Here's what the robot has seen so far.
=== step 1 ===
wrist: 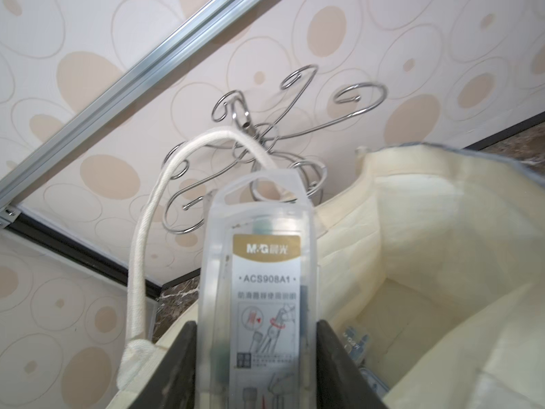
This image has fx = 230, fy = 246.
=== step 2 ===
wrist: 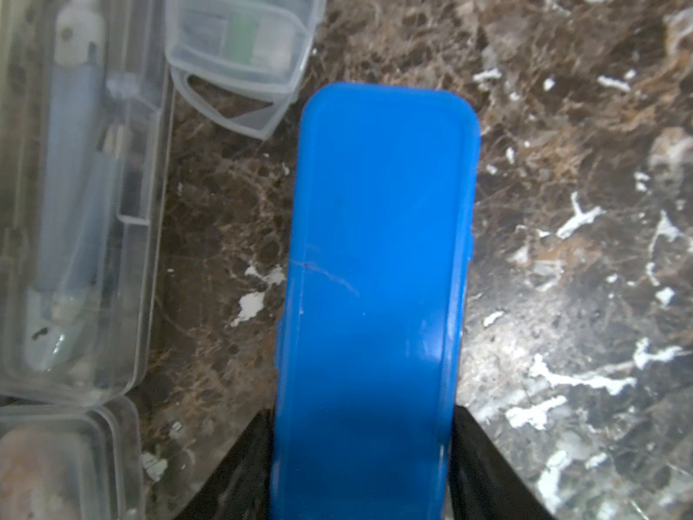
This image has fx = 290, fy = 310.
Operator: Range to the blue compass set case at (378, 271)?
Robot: About 3.0 in.
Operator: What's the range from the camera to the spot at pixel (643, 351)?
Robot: About 3.6 in.
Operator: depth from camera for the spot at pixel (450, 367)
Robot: About 2.9 in.
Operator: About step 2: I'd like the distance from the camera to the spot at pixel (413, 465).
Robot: About 3.0 in.
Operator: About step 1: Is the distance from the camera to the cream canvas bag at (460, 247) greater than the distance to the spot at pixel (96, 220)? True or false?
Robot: False.
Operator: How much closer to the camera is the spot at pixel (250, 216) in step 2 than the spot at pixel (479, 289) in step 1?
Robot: 5.6 in.
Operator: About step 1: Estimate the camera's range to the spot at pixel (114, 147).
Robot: About 15.3 in.
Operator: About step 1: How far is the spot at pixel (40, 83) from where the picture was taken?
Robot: About 11.7 in.
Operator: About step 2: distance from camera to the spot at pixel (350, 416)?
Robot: About 3.0 in.
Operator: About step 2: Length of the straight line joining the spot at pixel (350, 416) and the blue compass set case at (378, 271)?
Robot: About 1.4 in.
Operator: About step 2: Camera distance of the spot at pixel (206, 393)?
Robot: About 4.0 in.
